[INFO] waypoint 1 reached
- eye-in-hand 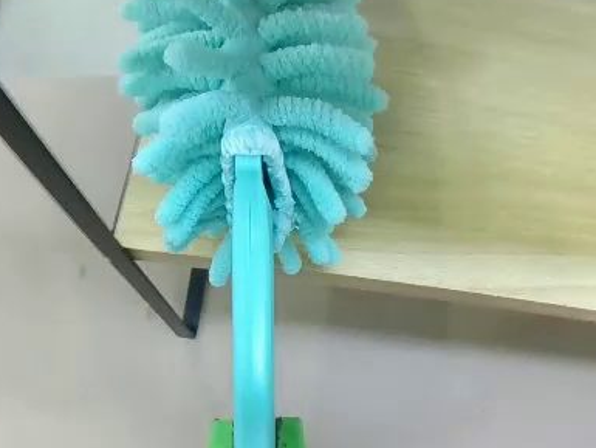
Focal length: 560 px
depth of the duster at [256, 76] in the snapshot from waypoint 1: 133 mm
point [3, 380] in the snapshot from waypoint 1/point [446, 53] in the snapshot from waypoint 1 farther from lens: point [3, 380] in the snapshot from waypoint 1
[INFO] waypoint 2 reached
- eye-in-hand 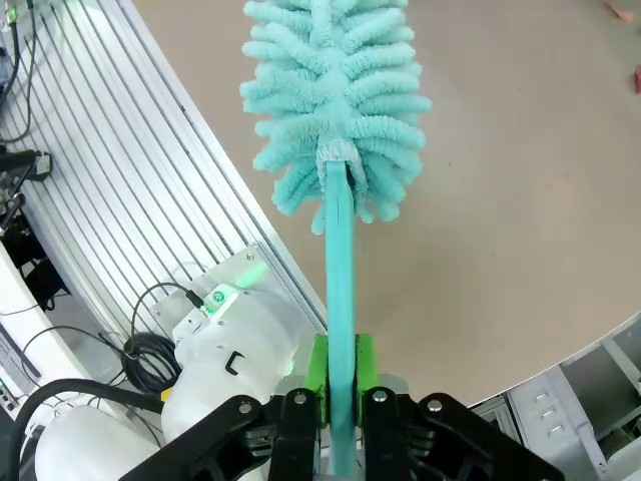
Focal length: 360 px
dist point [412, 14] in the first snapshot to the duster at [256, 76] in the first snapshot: 161 mm
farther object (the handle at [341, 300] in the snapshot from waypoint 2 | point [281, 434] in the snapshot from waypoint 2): the handle at [341, 300] in the snapshot from waypoint 2
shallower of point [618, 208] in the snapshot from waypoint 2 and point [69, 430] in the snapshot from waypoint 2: point [69, 430] in the snapshot from waypoint 2
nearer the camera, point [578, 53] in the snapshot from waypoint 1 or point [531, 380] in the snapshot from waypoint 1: point [578, 53] in the snapshot from waypoint 1
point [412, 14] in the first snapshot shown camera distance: 262 mm
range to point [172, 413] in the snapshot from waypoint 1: 339 mm
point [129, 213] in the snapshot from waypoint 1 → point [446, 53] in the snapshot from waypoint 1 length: 162 mm
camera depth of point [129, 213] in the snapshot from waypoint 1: 216 mm
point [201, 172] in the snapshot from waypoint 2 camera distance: 494 mm
